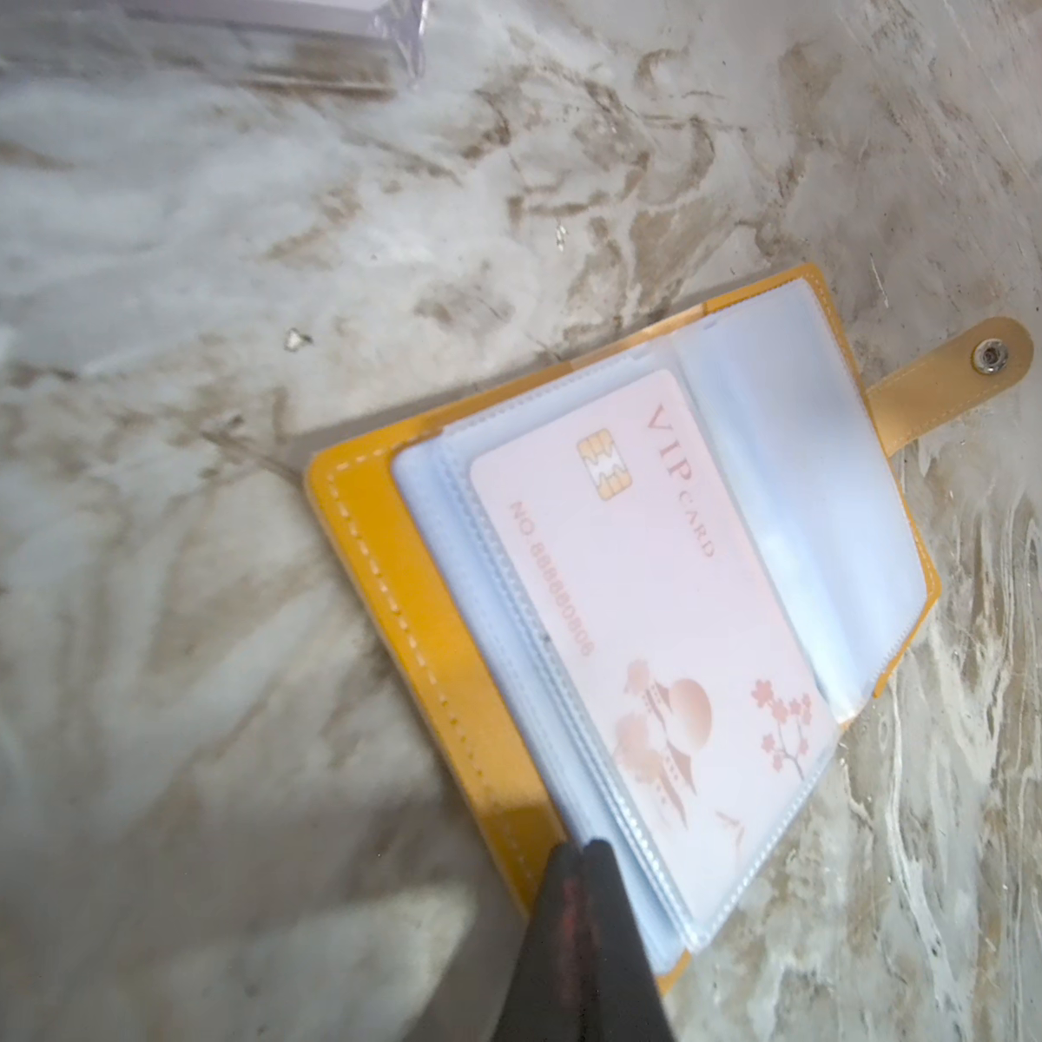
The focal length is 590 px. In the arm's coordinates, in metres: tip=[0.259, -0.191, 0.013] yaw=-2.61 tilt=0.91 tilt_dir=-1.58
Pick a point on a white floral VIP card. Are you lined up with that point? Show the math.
White floral VIP card: at (657, 613)
Where the gripper would land if it went straight down: (549, 879)
Offset right in the picture: about 0.015 m
Offset up in the picture: about 0.042 m
Picture right, in the arm's axes = (cos(yaw), sin(yaw)) = (cos(-2.61), sin(-2.61)) = (-0.862, -0.507)
Picture up, in the arm's axes = (-sin(yaw), cos(yaw)) = (0.507, -0.862)
Move = offset right * picture right + offset up * picture up = 0.015 * (-0.862, -0.507) + 0.042 * (0.507, -0.862) = (0.008, -0.044) m
Target = tip + move = (0.259, -0.191) + (0.008, -0.044) = (0.267, -0.235) m
Distance to move = sqrt(0.008^2 + (-0.044)^2) = 0.045 m
Lined up (within 0.02 m)? 0.045 >= 0.02, so no
